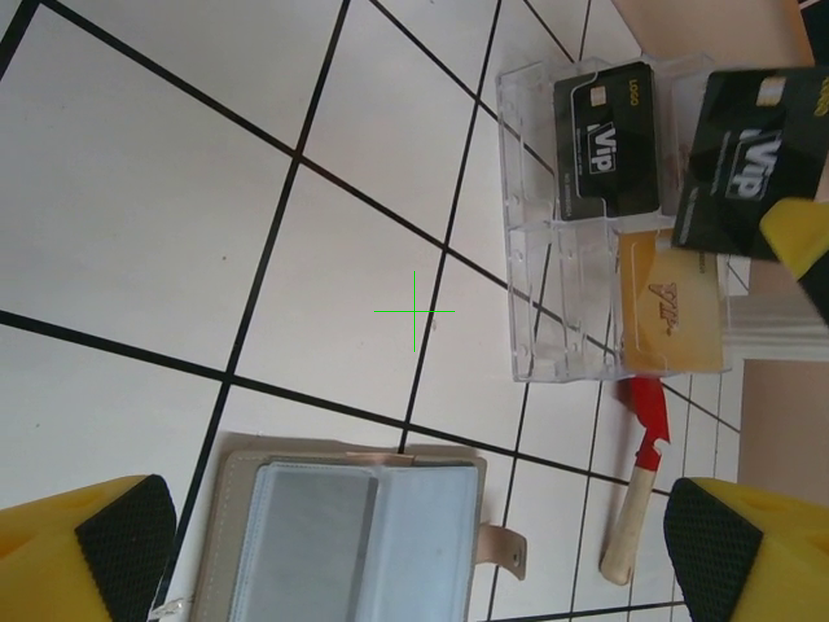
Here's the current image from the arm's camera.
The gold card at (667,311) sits 27.8 cm from the gripper's fingertips.
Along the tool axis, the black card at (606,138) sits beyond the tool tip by 26.0 cm.
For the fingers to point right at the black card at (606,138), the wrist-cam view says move up.
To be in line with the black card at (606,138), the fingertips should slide 11.7 cm right.
